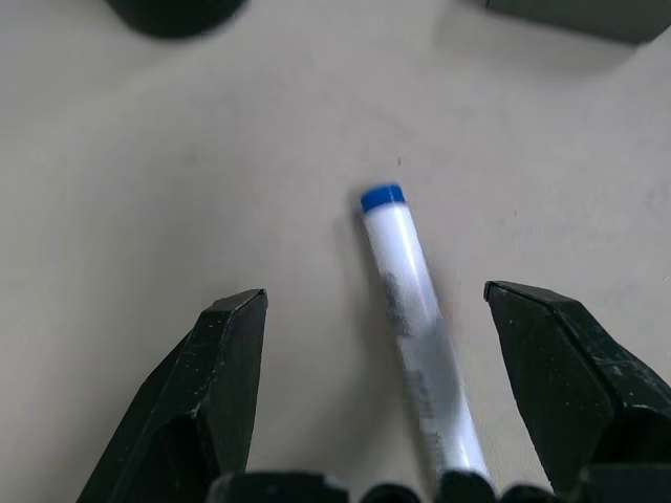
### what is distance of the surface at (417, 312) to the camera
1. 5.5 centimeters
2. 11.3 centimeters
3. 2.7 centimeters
2

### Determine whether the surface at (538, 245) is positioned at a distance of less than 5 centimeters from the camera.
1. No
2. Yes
1

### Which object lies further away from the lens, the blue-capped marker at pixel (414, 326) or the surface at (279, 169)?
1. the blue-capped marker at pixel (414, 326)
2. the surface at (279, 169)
2

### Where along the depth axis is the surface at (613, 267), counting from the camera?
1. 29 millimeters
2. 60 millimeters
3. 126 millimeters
3

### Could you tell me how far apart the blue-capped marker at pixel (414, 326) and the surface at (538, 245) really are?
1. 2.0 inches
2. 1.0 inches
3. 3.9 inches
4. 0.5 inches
1

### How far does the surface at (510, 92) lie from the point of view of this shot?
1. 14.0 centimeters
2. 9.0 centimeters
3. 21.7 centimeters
1

